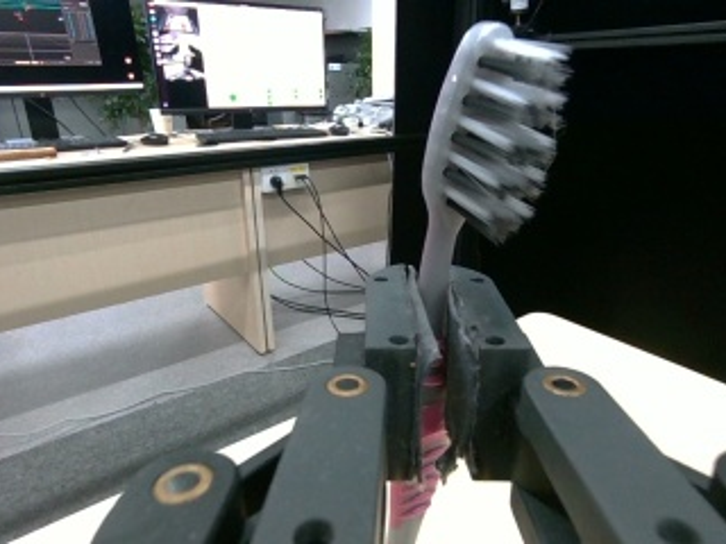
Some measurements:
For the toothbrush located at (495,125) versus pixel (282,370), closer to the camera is the toothbrush located at (495,125).
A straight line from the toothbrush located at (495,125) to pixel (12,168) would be 1.0 m long.
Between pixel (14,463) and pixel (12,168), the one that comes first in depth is pixel (12,168).
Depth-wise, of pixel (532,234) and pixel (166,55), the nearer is pixel (532,234).
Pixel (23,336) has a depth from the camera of 2.0 m.
